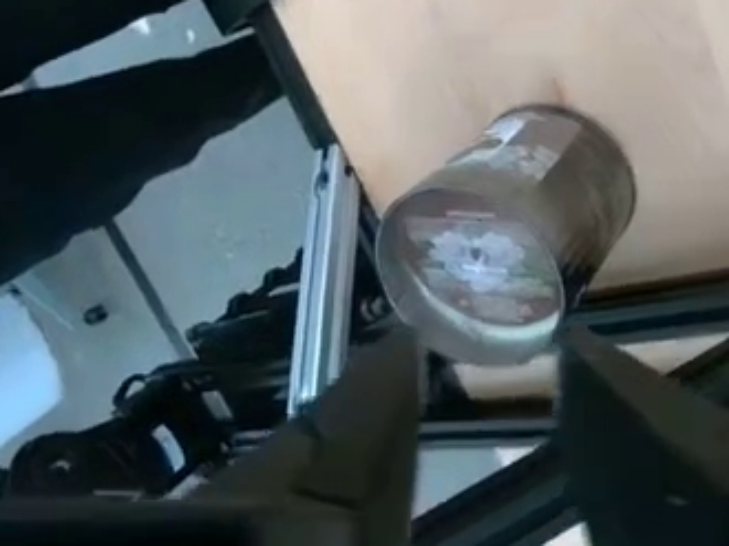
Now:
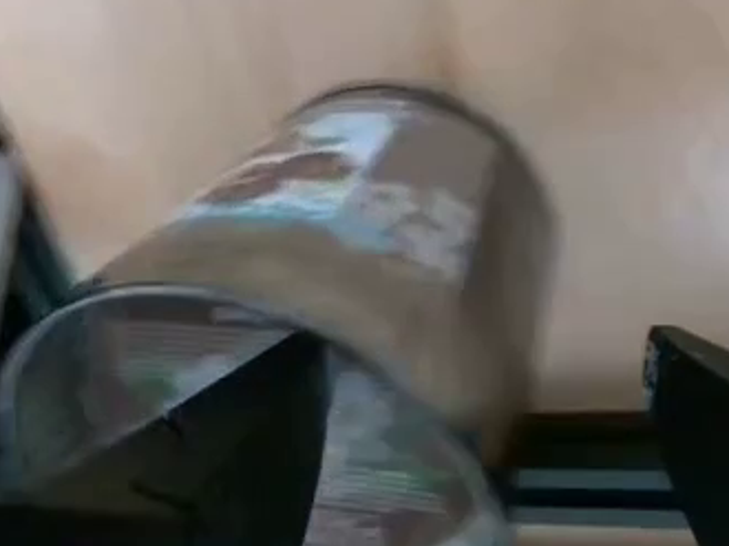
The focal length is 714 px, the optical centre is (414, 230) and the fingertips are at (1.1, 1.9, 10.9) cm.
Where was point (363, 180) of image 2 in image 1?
[505, 145]
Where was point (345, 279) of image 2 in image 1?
[491, 179]
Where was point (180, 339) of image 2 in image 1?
[432, 224]
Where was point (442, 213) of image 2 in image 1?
[539, 154]
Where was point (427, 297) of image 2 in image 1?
[524, 184]
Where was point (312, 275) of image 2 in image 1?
[479, 178]
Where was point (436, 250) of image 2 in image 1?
[532, 168]
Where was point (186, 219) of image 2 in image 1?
[436, 169]
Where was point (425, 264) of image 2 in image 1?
[525, 173]
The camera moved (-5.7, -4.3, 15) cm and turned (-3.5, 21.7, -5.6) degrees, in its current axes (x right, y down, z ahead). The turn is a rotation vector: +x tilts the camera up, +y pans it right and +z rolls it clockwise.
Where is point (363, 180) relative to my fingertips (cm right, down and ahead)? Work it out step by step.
Same point in image 1: (505, 145)
Lens distortion: small
With the camera's turn undone = (505, 145) rotated by (3.5, -21.7, 5.6) degrees = (241, 94)
Disparity in x = 241 - 363 = -122 px
Pixels from centre = 241 - 414 = -173 px
Depth = (focal length · move right - pixels from centre · move ahead) / disparity = (714 · (-5.7) - (-173) · 15) / (-122) = (-4069.8 - (-2595)) / (-122) = -1474.8 / (-122) = 12.1 cm
Right of the camera = (x - centre x) · depth / focal length = (363 - 414) · 12.1 / 714 = -0.9 cm
Down from the camera = (y - centre y) · depth / focal length = (180 - 230) · 12.1 / 714 = -0.8 cm
From the fingertips = (right, down, depth) - fingertips = (-0.9, -0.8, 12.1) - (1.1, 1.9, 10.9) = (-2.0, -2.7, 1.2) cm
Between the fingers? no
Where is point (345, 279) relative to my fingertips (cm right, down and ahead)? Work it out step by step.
Same point in image 1: (491, 179)
Lens distortion: small
With the camera's turn undone = (491, 179) rotated by (3.5, -21.7, 5.6) degrees = (223, 127)
Disparity in y = 127 - 279 = -152 px
Pixels from centre = 127 - 230 = -103 px
Depth = (focal length · move down - pixels from centre · move ahead) / disparity = (714 · (-4.3) - (-103) · 15) / (-152) = (-3070.2 - (-1545)) / (-152) = -1525.2 / (-152) = 10.0 cm
Right of the camera = (x - centre x) · depth / focal length = (345 - 414) · 10.0 / 714 = -1.0 cm
Down from the camera = (y - centre y) · depth / focal length = (279 - 230) · 10.0 / 714 = 0.7 cm
From the fingertips = (right, down, depth) - fingertips = (-1.0, 0.7, 10.0) - (1.1, 1.9, 10.9) = (-2.1, -1.2, -0.9) cm
Between the fingers? maybe
